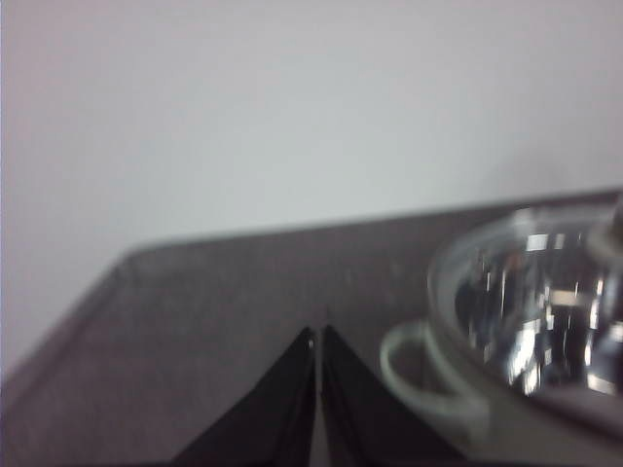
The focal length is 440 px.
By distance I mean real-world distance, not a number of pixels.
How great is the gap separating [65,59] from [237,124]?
0.894 ft

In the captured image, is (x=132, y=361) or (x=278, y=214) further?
(x=278, y=214)

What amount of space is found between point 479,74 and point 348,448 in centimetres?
73.0

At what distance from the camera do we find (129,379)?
1.519ft

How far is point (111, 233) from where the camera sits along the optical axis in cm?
78.9

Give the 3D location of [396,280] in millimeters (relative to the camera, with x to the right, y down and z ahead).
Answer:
(96, 64, 585)

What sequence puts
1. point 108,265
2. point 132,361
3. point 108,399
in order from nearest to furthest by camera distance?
point 108,399
point 132,361
point 108,265

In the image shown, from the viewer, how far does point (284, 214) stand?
784 millimetres

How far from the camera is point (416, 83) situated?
27.74 inches

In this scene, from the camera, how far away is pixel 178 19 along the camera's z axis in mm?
667

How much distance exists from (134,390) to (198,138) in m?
0.423

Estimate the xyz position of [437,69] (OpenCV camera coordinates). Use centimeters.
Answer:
(17.8, -25.7, 69.7)

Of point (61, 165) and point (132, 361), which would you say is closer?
point (132, 361)

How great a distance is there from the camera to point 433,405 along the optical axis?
0.713 ft

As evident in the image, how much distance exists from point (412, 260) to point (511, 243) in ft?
0.933

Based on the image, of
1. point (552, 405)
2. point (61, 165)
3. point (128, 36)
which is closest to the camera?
point (552, 405)

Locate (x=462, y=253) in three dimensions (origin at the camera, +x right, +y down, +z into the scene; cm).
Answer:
(10.4, 1.5, 33.1)

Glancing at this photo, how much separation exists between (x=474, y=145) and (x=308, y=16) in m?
0.338

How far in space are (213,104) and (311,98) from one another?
15.6 cm

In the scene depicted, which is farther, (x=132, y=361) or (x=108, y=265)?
(x=108, y=265)

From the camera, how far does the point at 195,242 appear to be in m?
0.791

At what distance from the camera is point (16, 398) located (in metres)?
0.455

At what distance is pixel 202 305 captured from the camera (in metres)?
0.587
